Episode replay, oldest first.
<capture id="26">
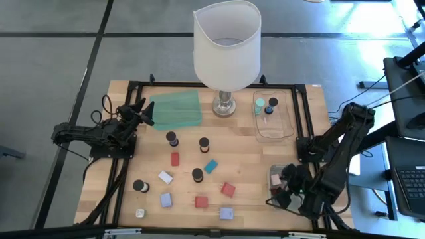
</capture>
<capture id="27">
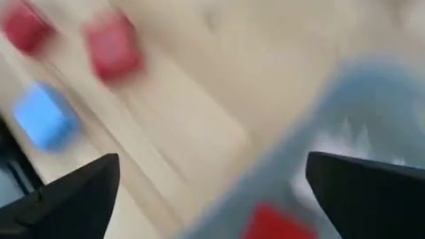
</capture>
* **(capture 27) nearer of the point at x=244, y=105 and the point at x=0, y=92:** the point at x=244, y=105
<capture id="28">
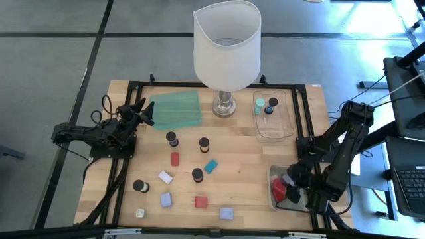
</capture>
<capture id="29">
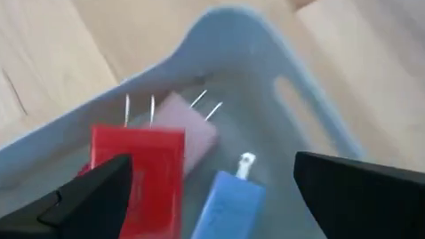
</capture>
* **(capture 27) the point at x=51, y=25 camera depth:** 32.4 centimetres
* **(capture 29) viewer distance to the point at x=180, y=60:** 16.2 centimetres
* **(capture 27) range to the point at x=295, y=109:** 24.3 centimetres
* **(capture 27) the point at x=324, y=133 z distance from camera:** 23.4 centimetres
